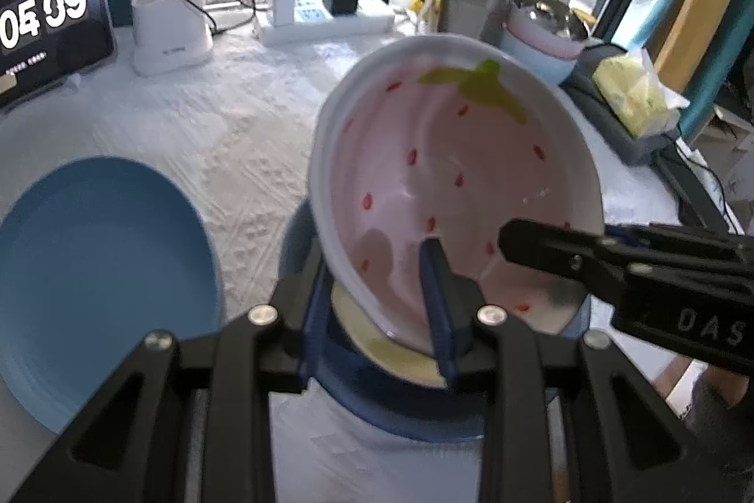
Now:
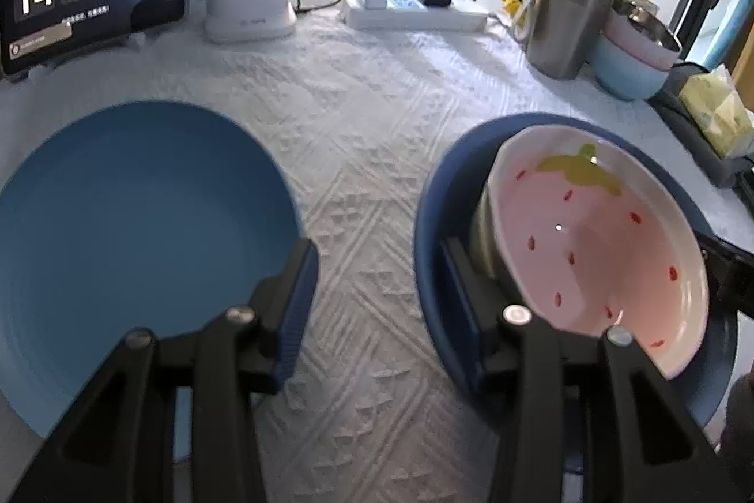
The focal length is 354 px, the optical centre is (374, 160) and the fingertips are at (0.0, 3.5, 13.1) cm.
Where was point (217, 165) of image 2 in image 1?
[150, 207]
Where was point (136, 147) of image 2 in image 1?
[87, 198]
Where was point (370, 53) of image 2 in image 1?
[279, 72]
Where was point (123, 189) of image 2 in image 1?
[83, 234]
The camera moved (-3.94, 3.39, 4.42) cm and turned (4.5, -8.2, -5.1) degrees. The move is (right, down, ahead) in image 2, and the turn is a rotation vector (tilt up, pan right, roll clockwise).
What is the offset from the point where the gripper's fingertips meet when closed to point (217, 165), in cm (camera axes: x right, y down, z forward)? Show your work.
Same point in image 1: (150, 207)
Lens distortion: too large to triangulate
Depth ≈ 18.0 cm
Right of the camera ≈ -8.6 cm
Down from the camera ≈ 0.2 cm
Offset = (right, down, depth) − fingertips = (-8.6, 0.2, 18.0) − (0.0, 3.5, 13.1) = (-8.6, -3.3, 4.9) cm
If I closed now, would that point be between the fingertips? no
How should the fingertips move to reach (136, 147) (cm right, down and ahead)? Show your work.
Same point in image 1: (87, 198)
Lens distortion: too large to triangulate
Depth ≈ 17.8 cm
Right of the camera ≈ -14.3 cm
Down from the camera ≈ -0.8 cm
Offset = (right, down, depth) − fingertips = (-14.3, -0.8, 17.8) − (0.0, 3.5, 13.1) = (-14.3, -4.3, 4.7) cm
If I closed now, would that point be between the fingertips? no
